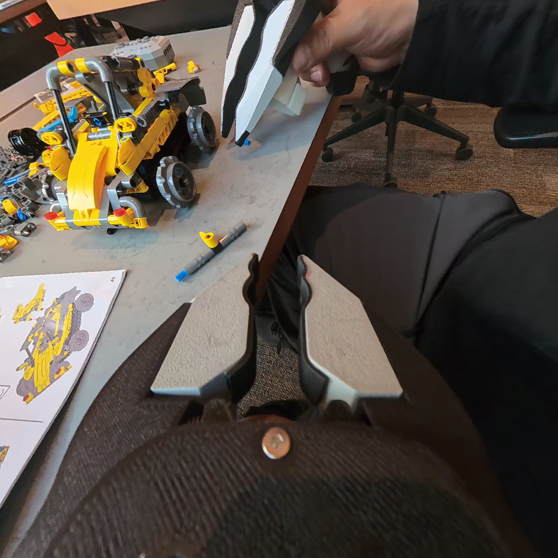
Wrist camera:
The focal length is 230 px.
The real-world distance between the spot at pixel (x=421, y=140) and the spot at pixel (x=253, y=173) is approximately 139.1 centimeters.
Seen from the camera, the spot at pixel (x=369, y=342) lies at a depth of 7.8 centimeters.
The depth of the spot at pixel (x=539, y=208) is 90.7 centimeters.
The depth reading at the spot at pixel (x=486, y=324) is 13.8 centimeters.
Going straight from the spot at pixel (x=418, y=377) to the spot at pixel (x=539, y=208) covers 131.9 centimeters.
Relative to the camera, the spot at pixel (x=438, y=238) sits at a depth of 24.7 centimeters.
